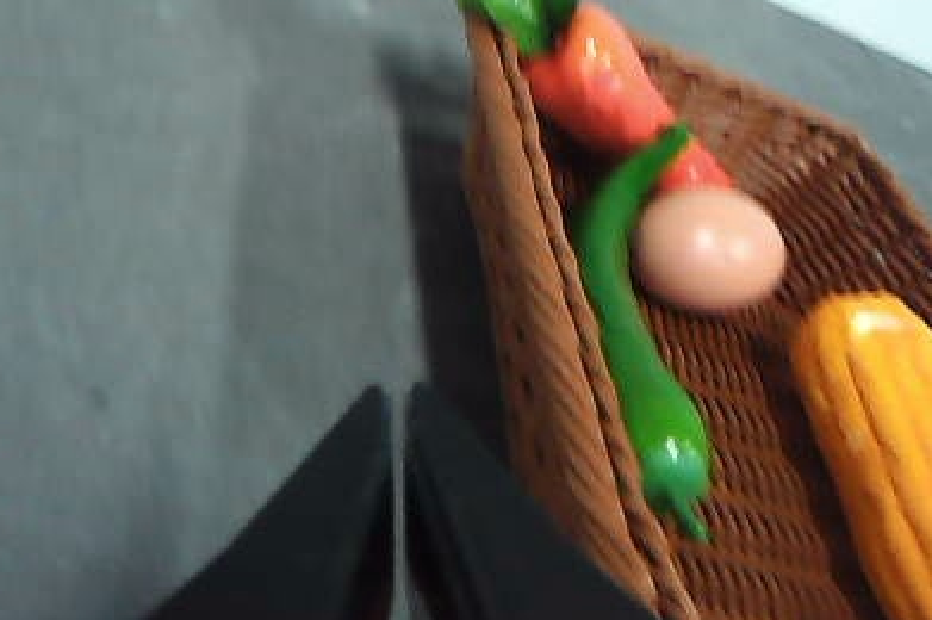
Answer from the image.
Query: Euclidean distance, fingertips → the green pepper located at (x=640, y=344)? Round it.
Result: 0.19 m
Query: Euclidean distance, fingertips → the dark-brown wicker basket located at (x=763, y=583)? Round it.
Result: 0.22 m
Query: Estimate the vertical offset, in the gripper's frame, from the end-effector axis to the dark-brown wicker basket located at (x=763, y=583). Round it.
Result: down by 0.14 m
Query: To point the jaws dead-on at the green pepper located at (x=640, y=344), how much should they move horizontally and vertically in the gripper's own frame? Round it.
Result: right by 0.07 m and down by 0.08 m
